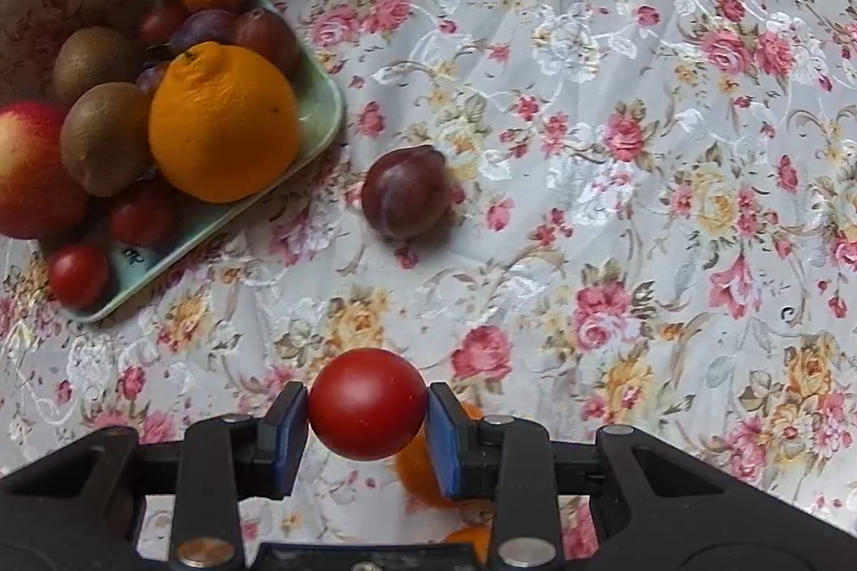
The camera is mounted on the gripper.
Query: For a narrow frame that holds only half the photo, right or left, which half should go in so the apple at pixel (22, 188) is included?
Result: left
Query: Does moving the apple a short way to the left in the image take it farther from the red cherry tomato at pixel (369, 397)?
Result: yes
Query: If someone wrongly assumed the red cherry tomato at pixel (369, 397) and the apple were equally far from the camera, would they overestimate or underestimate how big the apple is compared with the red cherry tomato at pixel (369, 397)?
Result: underestimate
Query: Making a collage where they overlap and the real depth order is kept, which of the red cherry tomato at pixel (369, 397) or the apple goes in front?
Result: the red cherry tomato
